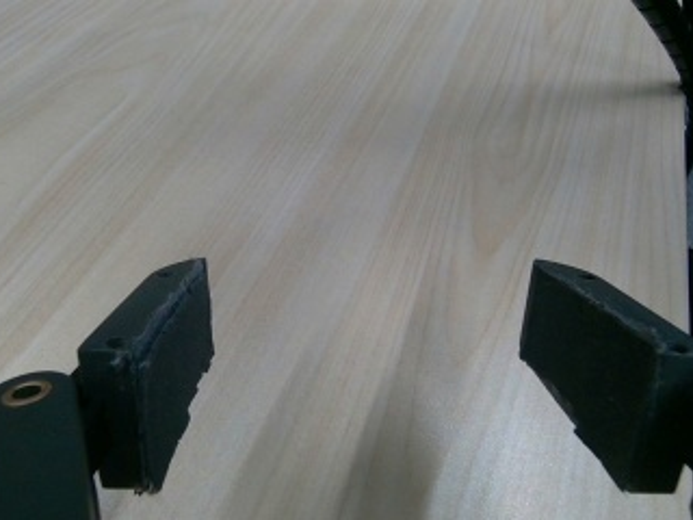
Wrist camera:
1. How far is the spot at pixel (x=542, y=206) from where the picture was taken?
Depth: 18.3 centimeters.
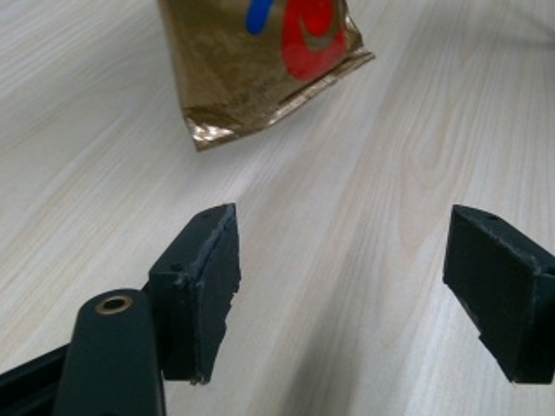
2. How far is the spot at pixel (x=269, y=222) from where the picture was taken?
Depth: 17.0 centimeters.
